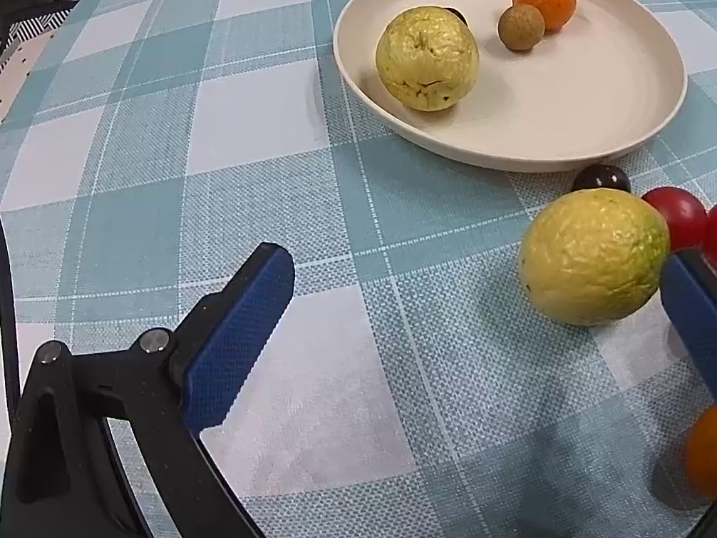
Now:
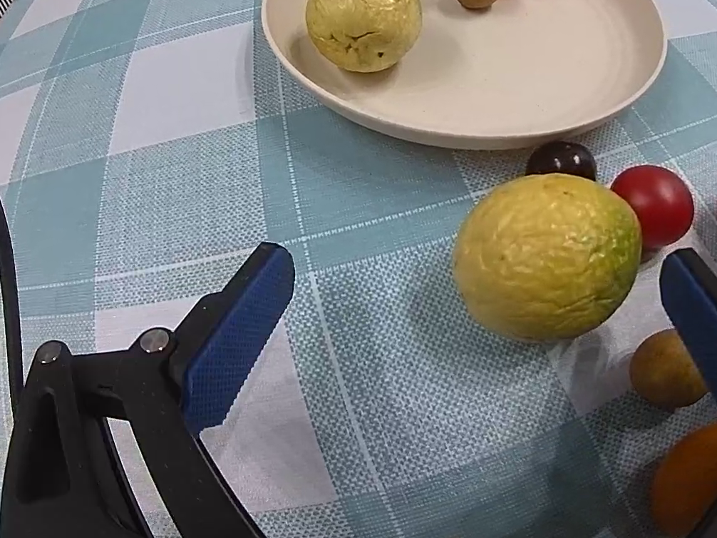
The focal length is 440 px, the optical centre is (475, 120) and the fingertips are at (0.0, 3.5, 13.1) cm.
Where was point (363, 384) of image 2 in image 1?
[440, 368]
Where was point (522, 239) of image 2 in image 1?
[580, 236]
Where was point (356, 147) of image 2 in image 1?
[424, 171]
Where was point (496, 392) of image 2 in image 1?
[553, 371]
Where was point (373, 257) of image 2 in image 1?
[445, 262]
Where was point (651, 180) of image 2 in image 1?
[673, 198]
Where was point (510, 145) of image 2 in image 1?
[557, 168]
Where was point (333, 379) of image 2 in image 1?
[414, 365]
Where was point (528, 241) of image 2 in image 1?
[584, 237]
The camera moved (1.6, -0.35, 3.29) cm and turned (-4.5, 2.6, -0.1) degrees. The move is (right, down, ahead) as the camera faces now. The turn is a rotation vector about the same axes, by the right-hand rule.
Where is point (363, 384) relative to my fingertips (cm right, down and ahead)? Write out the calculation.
Match in image 1: (440, 368)
Lens distortion: too large to triangulate
Depth: about 12.0 cm
Right of the camera: about -3.6 cm
Down from the camera: about 8.5 cm
Offset = (right, down, depth) - fingertips = (-3.6, 8.5, 12.0) - (0.0, 3.5, 13.1) = (-3.6, 5.0, -1.1) cm
Between the fingers? no
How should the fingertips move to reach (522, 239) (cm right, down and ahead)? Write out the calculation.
Match in image 1: (580, 236)
Lens distortion: small
Without the rotation = (580, 236) rotated by (4.5, -2.6, 0.1) degrees = (557, 199)
Disparity in y = 199 - 239 = -40 px
Pixels from centre = 199 - 120 = 79 px
Depth = (focal length * move down - pixels from centre * move ahead) / disparity = (440 * (-0.35) - 79 * 3.29) / (-40) = (-154 - 259.91) / (-40) = -413.91 / (-40) = 10.3 cm
Right of the camera = (x - centre x) * depth / focal length = (522 - 475) * 10.3 / 440 = 1.1 cm
Down from the camera = (y - centre y) * depth / focal length = (239 - 120) * 10.3 / 440 = 2.8 cm
Offset = (right, down, depth) - fingertips = (1.1, 2.8, 10.3) - (0.0, 3.5, 13.1) = (1.1, -0.7, -2.8) cm
Between the fingers? maybe
